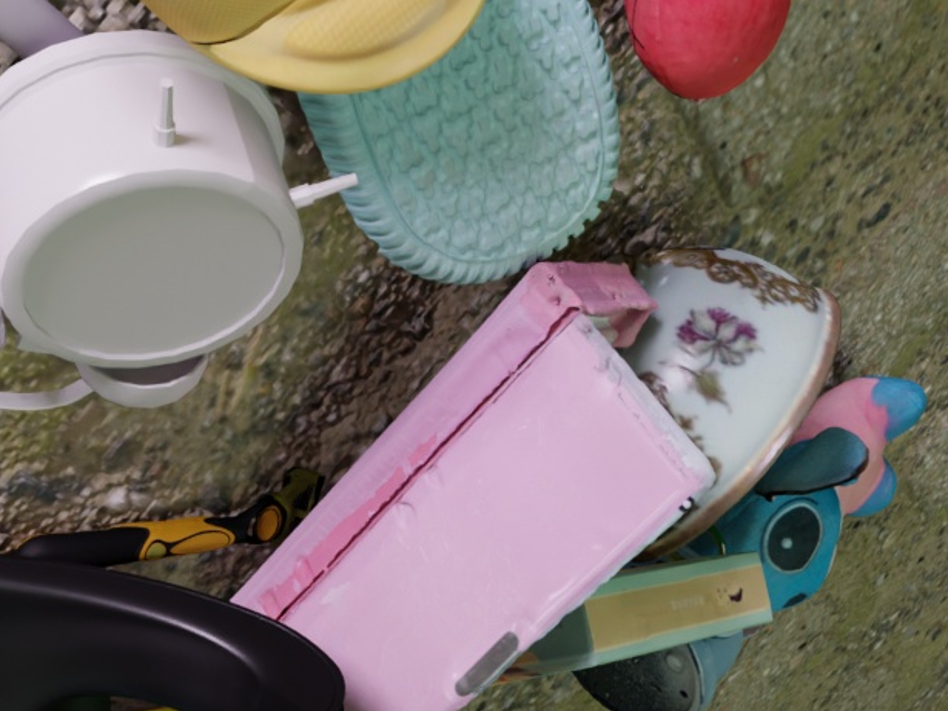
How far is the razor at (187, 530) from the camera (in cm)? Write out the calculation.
Edges: (17, 556), (322, 475)
Real size across the line of sight ≈ 13.6 cm
Size in the image = √((322 − 17)² + (556 − 475)²) = 316 px
Focal length ≈ 1410 px
Depth = focal length × real size / size in the image = 1410 × 13.6 / 316 = 60.7 cm
